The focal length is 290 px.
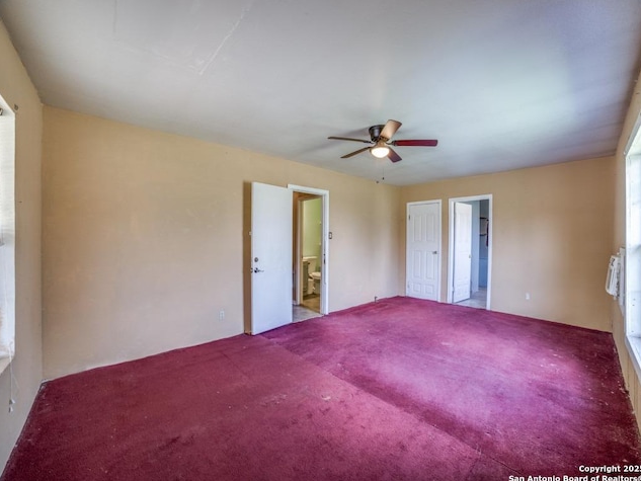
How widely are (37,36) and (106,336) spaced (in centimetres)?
249

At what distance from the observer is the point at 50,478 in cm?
157

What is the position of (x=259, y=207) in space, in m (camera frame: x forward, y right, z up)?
(3.87, -0.81, 0.45)

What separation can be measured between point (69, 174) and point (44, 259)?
0.80 metres

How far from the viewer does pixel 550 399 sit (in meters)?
2.32

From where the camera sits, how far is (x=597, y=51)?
1.76 m

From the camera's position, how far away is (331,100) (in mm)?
2460

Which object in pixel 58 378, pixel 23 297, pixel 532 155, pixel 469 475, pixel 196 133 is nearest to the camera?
pixel 469 475

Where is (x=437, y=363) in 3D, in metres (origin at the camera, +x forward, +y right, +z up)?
(3.00, 1.23, -1.28)

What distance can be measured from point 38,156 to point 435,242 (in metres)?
5.86

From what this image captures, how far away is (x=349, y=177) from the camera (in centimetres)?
531

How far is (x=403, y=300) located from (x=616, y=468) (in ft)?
14.1

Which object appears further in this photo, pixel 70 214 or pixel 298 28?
pixel 70 214

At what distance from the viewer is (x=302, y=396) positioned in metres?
2.37

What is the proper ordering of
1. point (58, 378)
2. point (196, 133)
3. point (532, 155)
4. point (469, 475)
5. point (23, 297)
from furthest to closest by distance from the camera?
point (532, 155) > point (196, 133) > point (58, 378) > point (23, 297) > point (469, 475)

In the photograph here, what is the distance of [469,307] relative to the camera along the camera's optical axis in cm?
533

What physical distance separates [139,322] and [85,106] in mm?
2131

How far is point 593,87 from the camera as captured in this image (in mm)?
2178

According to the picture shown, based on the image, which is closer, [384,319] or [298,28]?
[298,28]

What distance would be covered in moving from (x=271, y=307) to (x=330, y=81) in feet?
9.69

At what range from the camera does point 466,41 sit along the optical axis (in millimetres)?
1706

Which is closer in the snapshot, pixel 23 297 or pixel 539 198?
pixel 23 297

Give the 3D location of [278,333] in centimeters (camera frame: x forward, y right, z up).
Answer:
(390, -56, -126)
